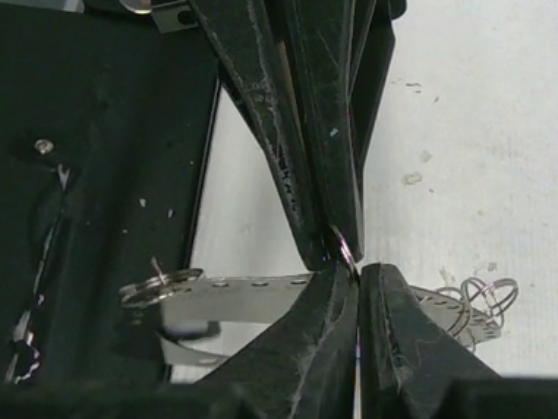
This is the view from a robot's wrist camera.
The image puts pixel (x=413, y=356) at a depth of 8.9 centimetres.
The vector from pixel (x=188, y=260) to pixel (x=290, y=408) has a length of 25.2 centimetres.
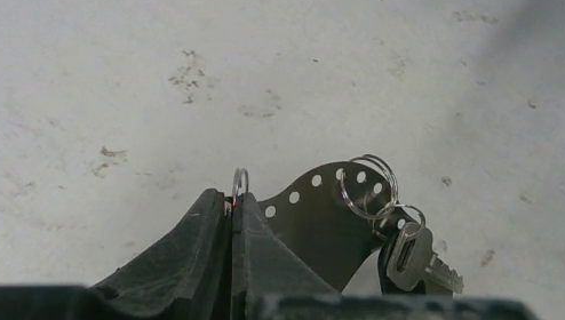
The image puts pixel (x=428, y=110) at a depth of 29.8 centimetres.
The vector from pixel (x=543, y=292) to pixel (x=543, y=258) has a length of 1.7 centimetres.
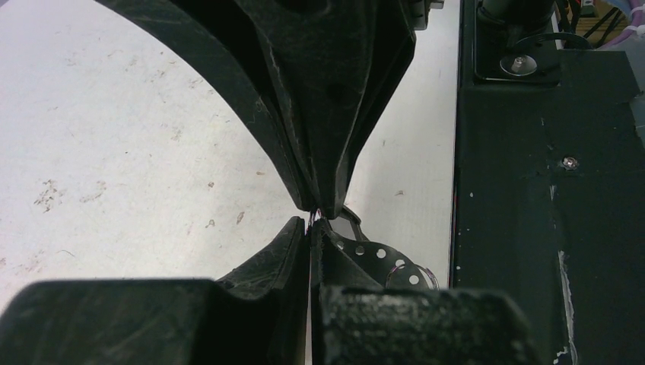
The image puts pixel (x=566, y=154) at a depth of 24.7 centimetres.
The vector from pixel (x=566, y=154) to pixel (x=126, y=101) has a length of 41.9 centimetres.
